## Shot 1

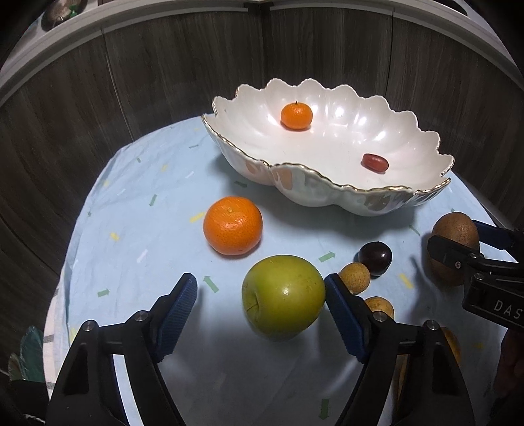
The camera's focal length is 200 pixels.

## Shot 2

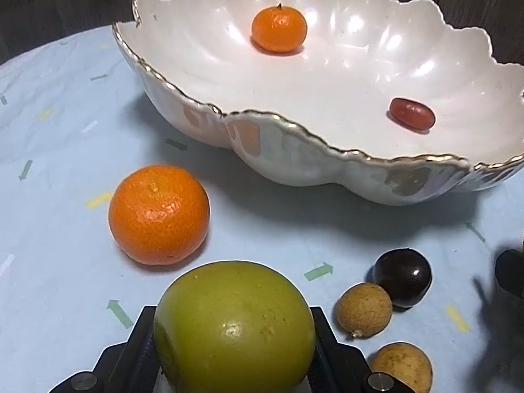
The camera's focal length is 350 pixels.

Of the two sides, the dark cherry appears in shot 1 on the right.
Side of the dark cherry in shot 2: right.
